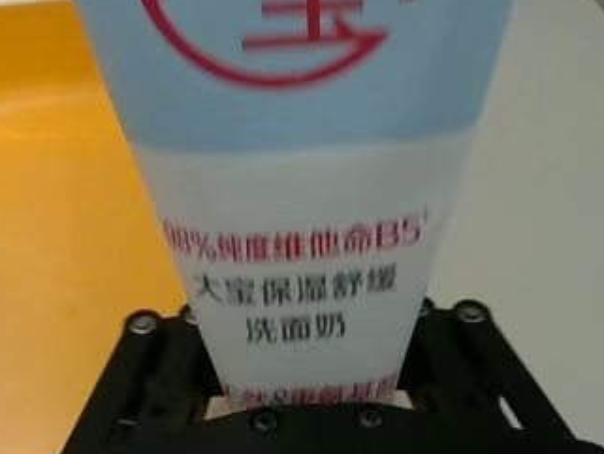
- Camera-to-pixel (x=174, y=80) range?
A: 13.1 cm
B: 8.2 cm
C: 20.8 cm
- B
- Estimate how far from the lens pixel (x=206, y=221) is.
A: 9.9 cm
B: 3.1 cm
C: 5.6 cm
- A
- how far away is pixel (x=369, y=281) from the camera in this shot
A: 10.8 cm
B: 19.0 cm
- A
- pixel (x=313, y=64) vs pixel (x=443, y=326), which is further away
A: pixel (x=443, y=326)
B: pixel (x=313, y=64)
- A
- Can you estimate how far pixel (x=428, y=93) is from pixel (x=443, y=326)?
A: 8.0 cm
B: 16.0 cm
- A
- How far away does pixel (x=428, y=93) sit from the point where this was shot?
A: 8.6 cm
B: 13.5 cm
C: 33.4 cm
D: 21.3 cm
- A
